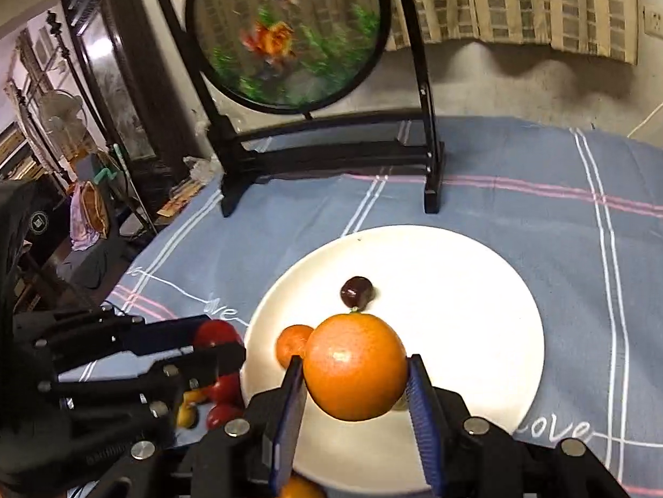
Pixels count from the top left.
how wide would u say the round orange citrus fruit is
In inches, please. 1.4 inches or so.
